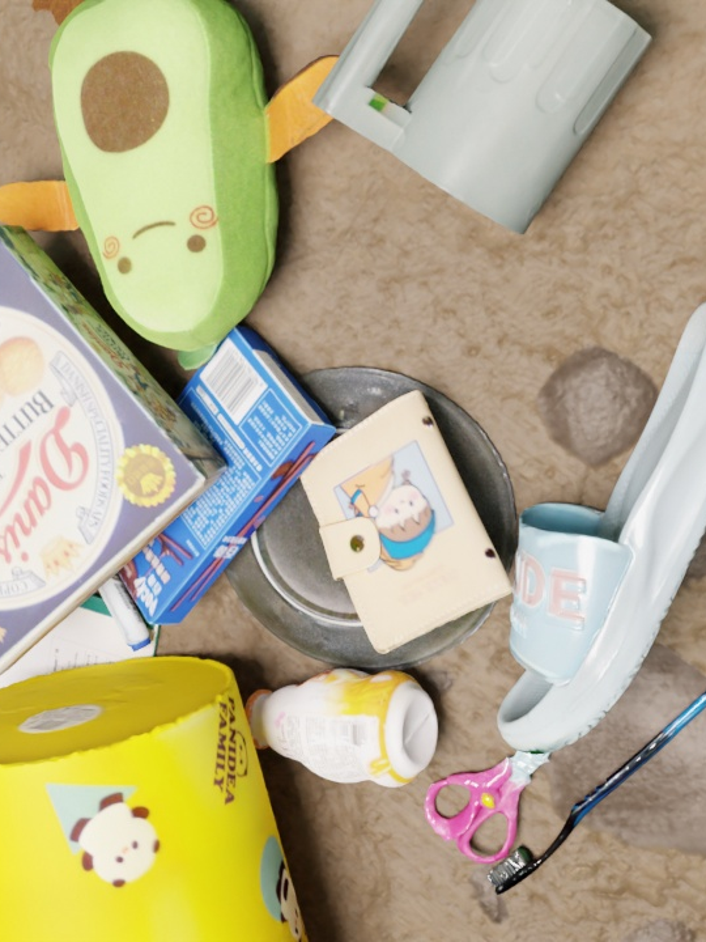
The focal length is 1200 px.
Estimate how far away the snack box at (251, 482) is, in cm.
68.3
